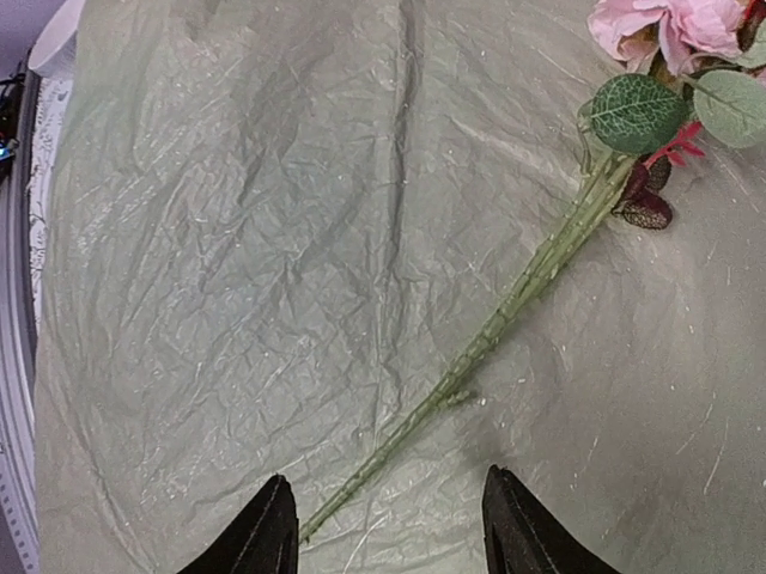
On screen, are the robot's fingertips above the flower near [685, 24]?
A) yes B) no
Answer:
B
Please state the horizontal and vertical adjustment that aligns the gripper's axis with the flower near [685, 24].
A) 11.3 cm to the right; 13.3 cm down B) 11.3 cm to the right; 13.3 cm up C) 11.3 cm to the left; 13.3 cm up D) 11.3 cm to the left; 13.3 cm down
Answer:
B
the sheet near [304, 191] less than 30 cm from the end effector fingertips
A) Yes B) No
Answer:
A
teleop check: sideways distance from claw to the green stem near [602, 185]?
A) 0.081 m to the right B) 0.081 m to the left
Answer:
A
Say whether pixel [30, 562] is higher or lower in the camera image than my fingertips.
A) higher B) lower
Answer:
B
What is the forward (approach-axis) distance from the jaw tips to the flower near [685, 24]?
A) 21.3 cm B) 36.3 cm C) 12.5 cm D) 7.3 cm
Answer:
D
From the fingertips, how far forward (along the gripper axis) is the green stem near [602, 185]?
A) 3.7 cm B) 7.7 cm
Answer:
B
